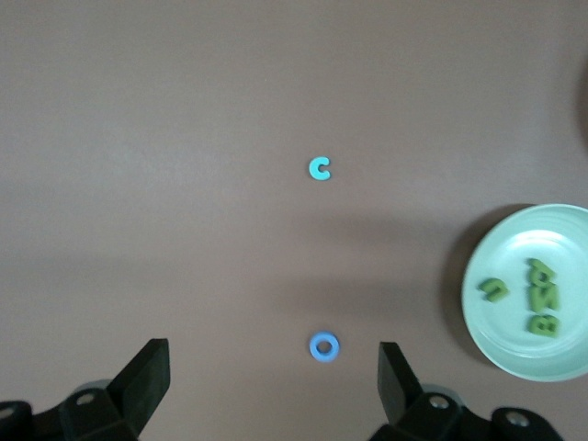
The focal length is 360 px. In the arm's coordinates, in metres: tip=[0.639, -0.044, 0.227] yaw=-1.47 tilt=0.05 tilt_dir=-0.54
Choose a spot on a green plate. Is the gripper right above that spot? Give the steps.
Green plate: at (548, 233)
Going straight down, the gripper lands at: (281, 270)
Gap right in the image ~ 0.303 m
Gap up in the image ~ 0.035 m
Image right, in the arm's axes = (cos(yaw), sin(yaw)) = (cos(-1.47), sin(-1.47)) = (0.101, -0.995)
Image up, in the arm's axes = (-sin(yaw), cos(yaw)) = (0.995, 0.101)
Move = gap right * image right + gap up * image up = 0.303 * (0.101, -0.995) + 0.035 * (0.995, 0.101) = (0.065, -0.298) m
Goal = tip + move = (0.639, -0.044) + (0.065, -0.298) = (0.704, -0.342) m
Distance to move = sqrt(0.065**2 + (-0.298)**2) = 0.305 m
Lined up (within 0.02 m)? 0.305 >= 0.02, so no
